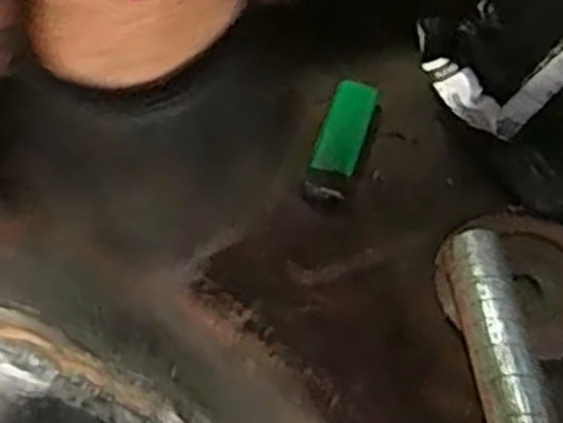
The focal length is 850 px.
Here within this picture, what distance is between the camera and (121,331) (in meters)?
0.442

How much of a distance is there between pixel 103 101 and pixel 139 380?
25.5 cm

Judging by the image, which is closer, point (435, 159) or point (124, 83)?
point (124, 83)

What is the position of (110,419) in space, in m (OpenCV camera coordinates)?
(-0.096, 0.117, 0.476)

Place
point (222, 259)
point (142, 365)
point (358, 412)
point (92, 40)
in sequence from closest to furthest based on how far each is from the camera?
point (92, 40), point (358, 412), point (222, 259), point (142, 365)

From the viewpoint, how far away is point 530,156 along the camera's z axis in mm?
450

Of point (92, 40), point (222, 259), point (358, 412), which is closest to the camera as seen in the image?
point (92, 40)

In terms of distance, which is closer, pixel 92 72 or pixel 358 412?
pixel 92 72

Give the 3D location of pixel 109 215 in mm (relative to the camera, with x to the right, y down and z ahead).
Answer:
(-83, 2, 408)

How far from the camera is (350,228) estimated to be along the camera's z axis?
421mm

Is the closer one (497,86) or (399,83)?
(497,86)

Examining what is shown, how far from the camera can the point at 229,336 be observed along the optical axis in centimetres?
38.6

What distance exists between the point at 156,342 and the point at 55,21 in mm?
227

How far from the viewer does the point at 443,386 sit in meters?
0.367

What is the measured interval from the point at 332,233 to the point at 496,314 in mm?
94

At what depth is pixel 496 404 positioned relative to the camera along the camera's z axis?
13.25 inches

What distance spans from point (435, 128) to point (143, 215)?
17.1 cm

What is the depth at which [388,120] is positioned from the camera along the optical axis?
0.475m

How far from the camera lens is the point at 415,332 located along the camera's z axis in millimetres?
385

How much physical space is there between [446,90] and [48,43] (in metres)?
0.246

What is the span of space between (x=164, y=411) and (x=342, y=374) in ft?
0.454

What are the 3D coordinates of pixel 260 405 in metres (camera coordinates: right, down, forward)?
(-0.009, 0.088, 0.384)

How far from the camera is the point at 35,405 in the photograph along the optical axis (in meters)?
0.481
